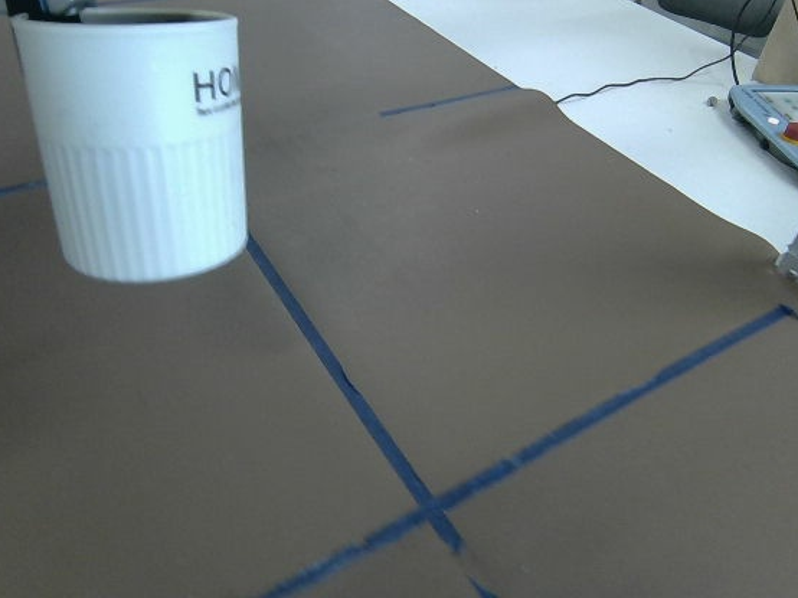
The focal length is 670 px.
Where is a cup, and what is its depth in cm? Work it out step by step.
Location: (124, 188)
Endpoints: (41, 148), (242, 138)
Span in pixels = √((242 − 41)² + (148 − 138)²) = 201 px
Physical span ≈ 9.2 cm
Distance = focal length × physical span ÷ span in pixels = 670 × 9.2 ÷ 201 = 30.7 cm
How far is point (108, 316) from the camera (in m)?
0.453
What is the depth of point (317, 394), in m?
0.418
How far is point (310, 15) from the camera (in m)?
0.929
